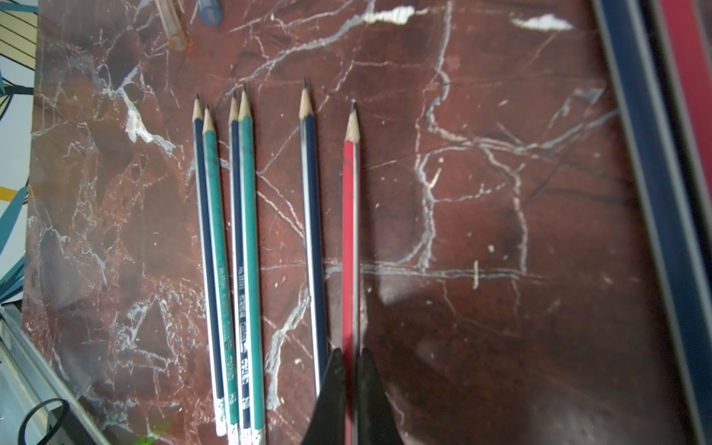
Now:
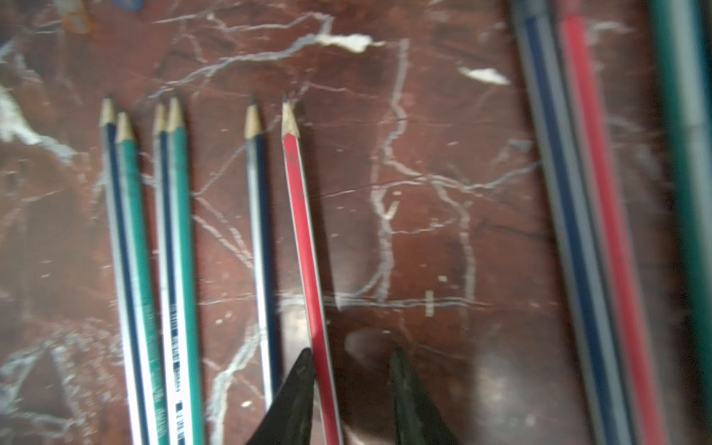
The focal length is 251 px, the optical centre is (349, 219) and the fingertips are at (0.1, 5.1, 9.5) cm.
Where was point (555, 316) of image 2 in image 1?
[635, 294]
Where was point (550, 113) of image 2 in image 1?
[626, 51]
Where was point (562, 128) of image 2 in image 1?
[643, 67]
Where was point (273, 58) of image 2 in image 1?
[323, 44]
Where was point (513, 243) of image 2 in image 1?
[578, 208]
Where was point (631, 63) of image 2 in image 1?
out of view
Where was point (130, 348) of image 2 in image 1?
[210, 304]
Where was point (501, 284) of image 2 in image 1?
[562, 256]
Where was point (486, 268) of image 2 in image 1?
[543, 237]
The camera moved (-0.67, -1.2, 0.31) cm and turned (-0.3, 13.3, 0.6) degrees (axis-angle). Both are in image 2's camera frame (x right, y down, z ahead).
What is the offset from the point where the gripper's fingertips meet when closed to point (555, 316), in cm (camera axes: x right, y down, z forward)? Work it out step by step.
Same point in image 1: (635, 294)
Lens distortion: small
Corrected for the turn = (635, 294) rotated by (0.3, -13.3, -0.6) degrees = (528, 276)
Parallax in y = 276 - 316 = -40 px
Pixels from centre = 276 - 219 = 57 px
Depth = (focal length · move down - pixels from centre · move ahead) / parallax = (251 · (-1.2) - 57 · 0.31) / (-40) = (-301.2 - 17.67) / (-40) = -318.87 / (-40) = 8.0 cm
Right of the camera ≈ 6.6 cm
Down from the camera ≈ 2.9 cm
From the fingertips = (right, down, depth) - fingertips = (6.6, 2.9, 8.0) - (0.1, 5.1, 9.5) = (6.5, -2.2, -1.5) cm
Between the fingers? no
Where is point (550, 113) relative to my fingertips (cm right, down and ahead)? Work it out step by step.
Same point in image 1: (626, 51)
Lens distortion: small
Corrected for the turn = (626, 51) rotated by (0.3, -13.3, -0.6) degrees = (521, 78)
Parallax in y = 78 - 113 = -35 px
Pixels from centre = 78 - 219 = -141 px
Depth = (focal length · move down - pixels from centre · move ahead) / parallax = (251 · (-1.2) - (-141) · 0.31) / (-35) = (-301.2 - (-43.71)) / (-35) = -257.49 / (-35) = 7.4 cm
Right of the camera ≈ 5.9 cm
Down from the camera ≈ -2.9 cm
From the fingertips = (right, down, depth) - fingertips = (5.9, -2.9, 7.4) - (0.1, 5.1, 9.5) = (5.8, -8.0, -2.1) cm
Between the fingers? no
